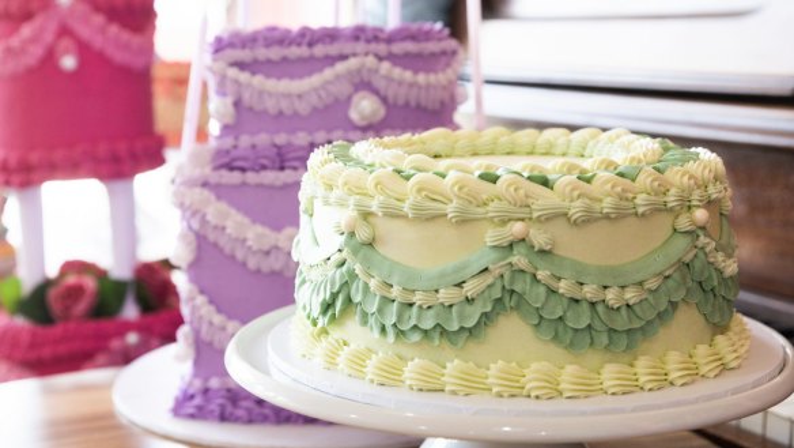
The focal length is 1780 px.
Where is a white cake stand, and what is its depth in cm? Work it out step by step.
Pixel: (157, 418)
Edges: (113, 388), (415, 445)
Size in pixels = √((415 - 113)² + (445 - 388)²) = 307 px
Physical size ≈ 19.9 cm
Distance from the camera = focal length × physical size / size in pixels = 1780 × 19.9 / 307 = 115.4 cm
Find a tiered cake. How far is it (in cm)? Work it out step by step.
Pixel: (520, 263)
Edges: (295, 251), (736, 271)
Size in pixels = √((736 - 295)² + (271 - 251)²) = 441 px
Physical size ≈ 22.3 cm
Distance from the camera = focal length × physical size / size in pixels = 1780 × 22.3 / 441 = 90.0 cm
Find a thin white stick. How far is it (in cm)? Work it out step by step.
Pixel: (195, 91)
Edges: (184, 155), (204, 10)
Size in pixels = √((204 - 184)² + (155 - 10)²) = 146 px
Physical size ≈ 9.7 cm
Distance from the camera = focal length × physical size / size in pixels = 1780 × 9.7 / 146 = 118.3 cm
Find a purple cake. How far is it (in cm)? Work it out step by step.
Pixel: (269, 172)
Edges: (174, 411), (362, 27)
Size in pixels = √((362 - 174)² + (411 - 27)²) = 428 px
Physical size ≈ 27.4 cm
Distance from the camera = focal length × physical size / size in pixels = 1780 × 27.4 / 428 = 114.0 cm
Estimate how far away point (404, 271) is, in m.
0.899
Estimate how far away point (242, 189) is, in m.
1.142
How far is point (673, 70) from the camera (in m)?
1.190
